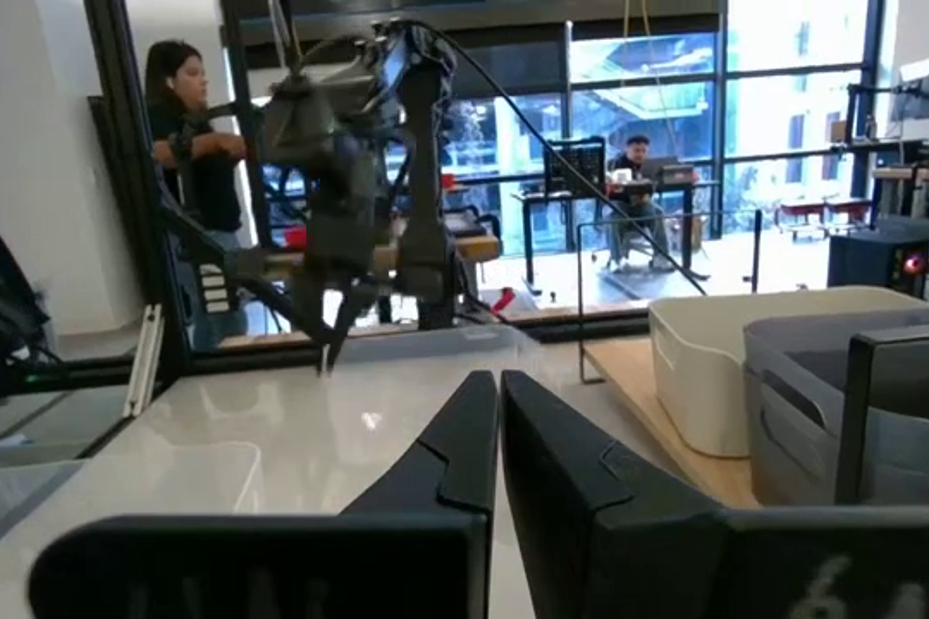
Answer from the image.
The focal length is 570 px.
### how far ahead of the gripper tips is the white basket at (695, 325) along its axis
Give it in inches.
14.3in.

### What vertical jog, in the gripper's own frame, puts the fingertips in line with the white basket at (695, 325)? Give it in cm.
Down: 13.1cm.

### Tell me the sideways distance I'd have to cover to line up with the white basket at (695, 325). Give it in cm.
Right: 19.9cm.

